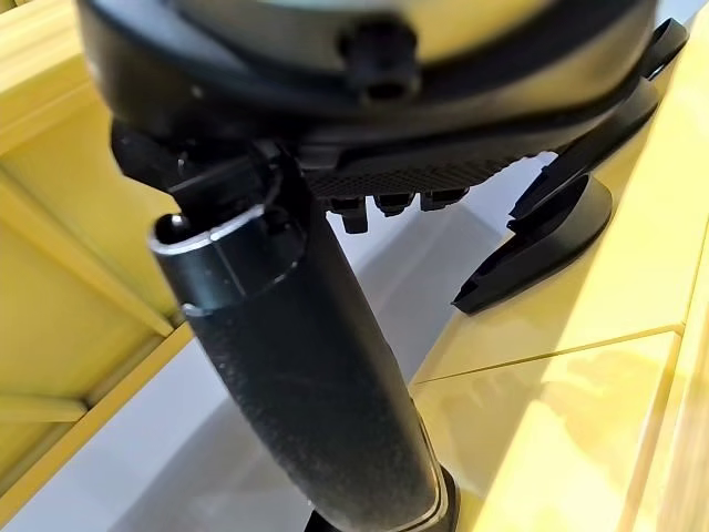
lens-to-point (654, 410) distance ... 7 in.
lens-to-point (346, 91) distance ... 2 in.
lens-to-point (459, 192) distance ... 4 in.
lens-to-point (288, 464) distance ... 3 in.
lens-to-point (516, 405) distance ... 11 in.
lens-to-point (435, 203) distance ... 5 in.
